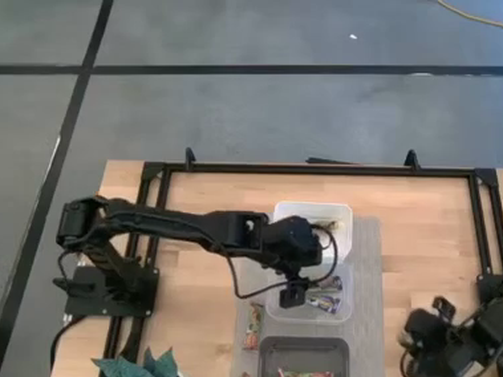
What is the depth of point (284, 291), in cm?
82.7
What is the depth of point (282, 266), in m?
0.816
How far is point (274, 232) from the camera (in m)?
0.726
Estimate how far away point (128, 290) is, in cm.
91.8
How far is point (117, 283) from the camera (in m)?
0.896
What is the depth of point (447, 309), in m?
0.876
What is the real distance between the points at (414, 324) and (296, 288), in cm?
23.6
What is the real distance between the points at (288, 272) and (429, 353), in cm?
32.2
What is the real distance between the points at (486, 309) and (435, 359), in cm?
11.8
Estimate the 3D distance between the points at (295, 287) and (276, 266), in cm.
5.4
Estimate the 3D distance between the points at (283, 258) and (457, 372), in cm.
36.2
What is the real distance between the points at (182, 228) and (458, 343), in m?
0.511
